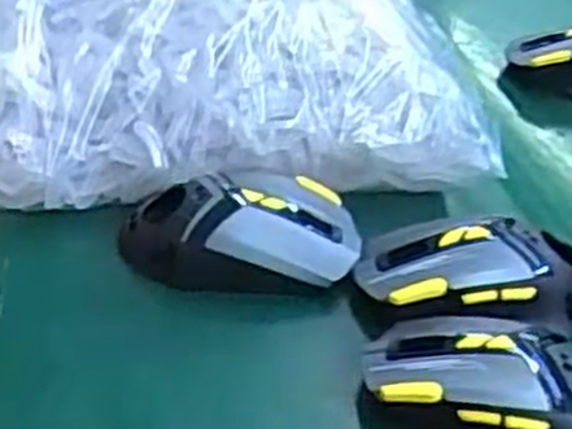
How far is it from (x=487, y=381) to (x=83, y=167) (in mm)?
237

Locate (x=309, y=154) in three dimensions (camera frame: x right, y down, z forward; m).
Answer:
(0.012, -0.032, 0.516)

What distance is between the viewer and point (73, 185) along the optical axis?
501 mm

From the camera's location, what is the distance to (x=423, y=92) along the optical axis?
519 mm

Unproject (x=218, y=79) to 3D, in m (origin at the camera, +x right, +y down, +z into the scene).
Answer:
(-0.036, -0.071, 0.508)

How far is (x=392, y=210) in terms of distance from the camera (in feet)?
1.817

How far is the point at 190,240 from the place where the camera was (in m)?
0.466

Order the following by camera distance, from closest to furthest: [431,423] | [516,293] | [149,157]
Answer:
[431,423] < [516,293] < [149,157]

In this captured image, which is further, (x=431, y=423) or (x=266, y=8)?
(x=266, y=8)

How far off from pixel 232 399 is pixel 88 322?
93 millimetres

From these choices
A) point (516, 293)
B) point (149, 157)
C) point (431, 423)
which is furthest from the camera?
point (149, 157)

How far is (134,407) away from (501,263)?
180mm

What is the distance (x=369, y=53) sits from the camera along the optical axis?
530 millimetres

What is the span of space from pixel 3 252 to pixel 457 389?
0.245 metres

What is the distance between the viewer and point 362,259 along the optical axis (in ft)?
1.571

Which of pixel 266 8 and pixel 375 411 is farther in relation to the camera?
pixel 266 8

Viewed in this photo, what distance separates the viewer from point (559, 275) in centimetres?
46.3

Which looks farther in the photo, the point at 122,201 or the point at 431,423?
the point at 122,201

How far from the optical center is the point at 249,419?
1.353 ft

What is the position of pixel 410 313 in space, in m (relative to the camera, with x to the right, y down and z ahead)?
(0.057, 0.045, 0.447)

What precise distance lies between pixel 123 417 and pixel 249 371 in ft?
0.193

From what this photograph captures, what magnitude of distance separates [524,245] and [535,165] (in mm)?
153

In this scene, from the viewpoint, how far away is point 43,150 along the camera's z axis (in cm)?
49.2
